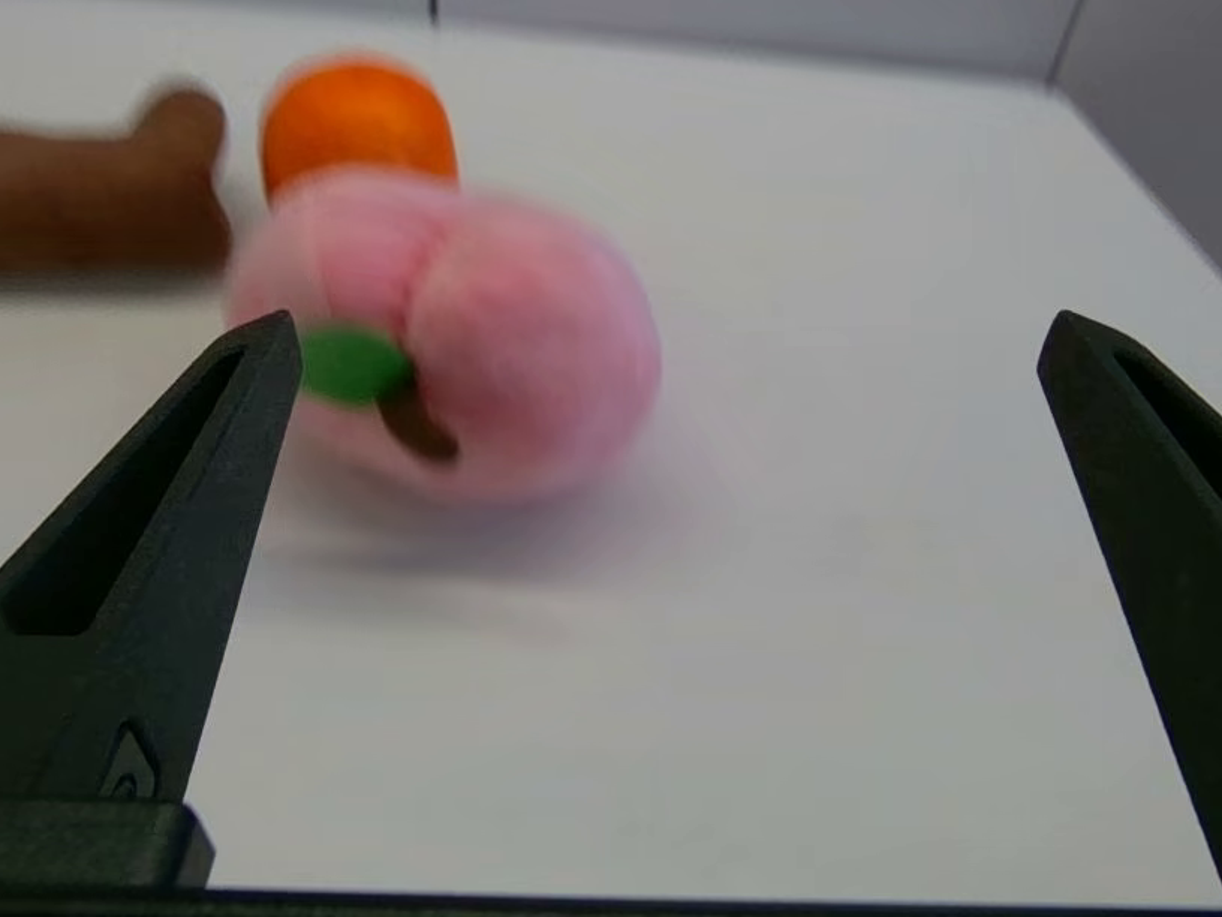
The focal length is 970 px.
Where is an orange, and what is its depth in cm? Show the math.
Position in the image: (352, 113)
Endpoints: (261, 135), (443, 111)
Apparent size = √((443 - 261)² + (135 - 111)²) = 184 px
Real size ≈ 6.6 cm
Distance = focal length × real size / apparent size = 970 × 6.6 / 184 = 34.8 cm
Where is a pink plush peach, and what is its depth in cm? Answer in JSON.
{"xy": [485, 282], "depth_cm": 22.1}
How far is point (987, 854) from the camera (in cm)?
20.5
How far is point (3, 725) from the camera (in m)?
0.069
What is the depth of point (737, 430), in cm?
31.2
